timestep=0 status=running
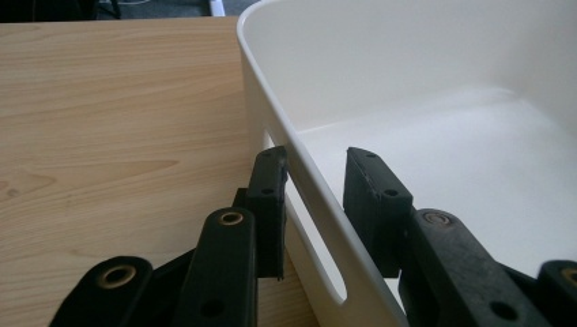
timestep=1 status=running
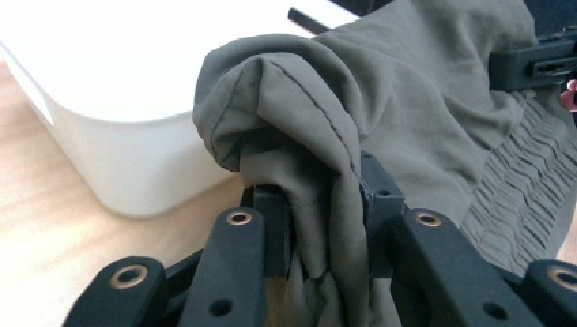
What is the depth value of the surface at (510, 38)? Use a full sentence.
Measured from the camera, the surface at (510, 38) is 182 millimeters away.
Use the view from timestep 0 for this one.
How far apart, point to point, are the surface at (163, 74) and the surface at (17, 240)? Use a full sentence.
A string stretched from the surface at (163, 74) to the surface at (17, 240) would measure 158 millimeters.
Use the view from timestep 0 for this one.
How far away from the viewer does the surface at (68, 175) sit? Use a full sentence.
The z-distance from the camera to the surface at (68, 175) is 185 millimeters.
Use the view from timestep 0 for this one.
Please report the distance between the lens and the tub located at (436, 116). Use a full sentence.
The z-distance from the camera to the tub located at (436, 116) is 236 millimeters.
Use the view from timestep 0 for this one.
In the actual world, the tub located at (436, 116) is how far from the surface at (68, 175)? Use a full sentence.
The actual distance between the tub located at (436, 116) and the surface at (68, 175) is close to 266 millimeters.
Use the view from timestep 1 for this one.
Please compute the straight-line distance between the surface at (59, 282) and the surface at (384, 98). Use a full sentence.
The vector from the surface at (59, 282) to the surface at (384, 98) has a length of 199 millimeters.
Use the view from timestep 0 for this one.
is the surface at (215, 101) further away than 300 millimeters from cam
no
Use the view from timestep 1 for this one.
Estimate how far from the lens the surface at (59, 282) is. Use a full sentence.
The scene depth at the surface at (59, 282) is 166 millimeters.
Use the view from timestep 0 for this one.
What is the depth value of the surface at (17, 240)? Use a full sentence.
The surface at (17, 240) has a depth from the camera of 157 millimeters.
